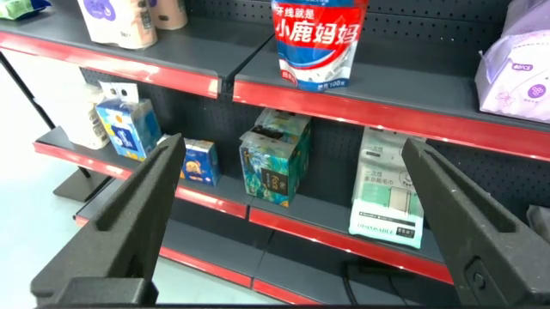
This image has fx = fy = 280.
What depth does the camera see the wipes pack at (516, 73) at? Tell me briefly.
The wipes pack at (516, 73) sits about 15 inches away.
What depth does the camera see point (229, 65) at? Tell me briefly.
Point (229, 65) sits about 21 inches away.
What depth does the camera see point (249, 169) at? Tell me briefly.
Point (249, 169) sits about 28 inches away.
